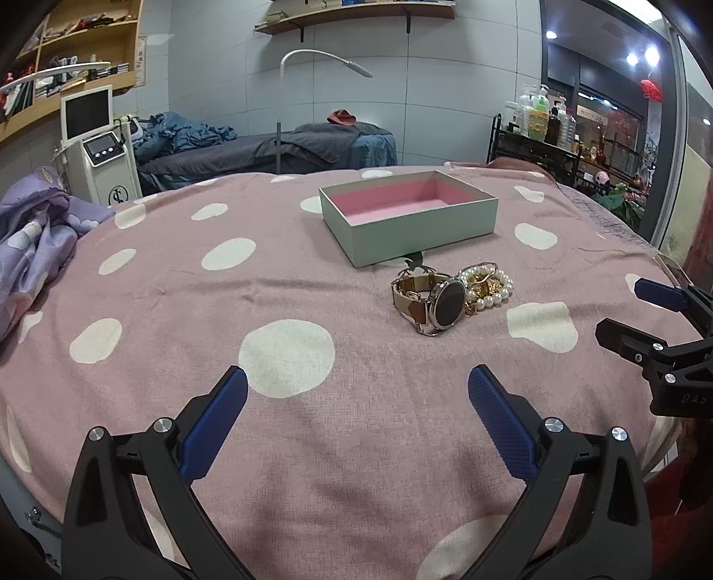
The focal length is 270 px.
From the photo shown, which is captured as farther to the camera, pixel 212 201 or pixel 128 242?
pixel 212 201

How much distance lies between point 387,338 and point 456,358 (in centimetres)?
5.1

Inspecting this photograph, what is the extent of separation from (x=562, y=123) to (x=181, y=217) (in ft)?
4.088

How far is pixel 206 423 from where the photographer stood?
0.230 ft

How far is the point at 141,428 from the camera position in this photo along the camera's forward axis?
121 millimetres

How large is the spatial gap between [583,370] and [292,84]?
1.969m

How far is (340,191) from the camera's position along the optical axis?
0.382 metres

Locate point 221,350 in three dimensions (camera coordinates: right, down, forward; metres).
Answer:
(-0.100, 0.046, 0.182)

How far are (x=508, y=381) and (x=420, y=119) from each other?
1527mm

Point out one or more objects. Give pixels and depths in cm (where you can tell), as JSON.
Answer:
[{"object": "pearl bracelet", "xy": [493, 295]}, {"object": "pale green box", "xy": [408, 225], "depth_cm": 27.9}, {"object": "pink spotted cloth", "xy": [223, 312], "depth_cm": 21.6}, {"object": "round watch", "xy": [448, 304], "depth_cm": 19.4}]

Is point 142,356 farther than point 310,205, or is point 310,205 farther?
point 310,205

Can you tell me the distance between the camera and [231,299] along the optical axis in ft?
0.760

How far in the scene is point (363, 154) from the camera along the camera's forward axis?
3.181 feet

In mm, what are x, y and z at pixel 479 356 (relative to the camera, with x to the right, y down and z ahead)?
(84, 46, 170)

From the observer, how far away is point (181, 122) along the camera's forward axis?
4.500ft

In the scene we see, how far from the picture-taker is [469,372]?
0.529 feet

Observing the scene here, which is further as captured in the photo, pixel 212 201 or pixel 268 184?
pixel 268 184

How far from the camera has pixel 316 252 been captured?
30.3cm
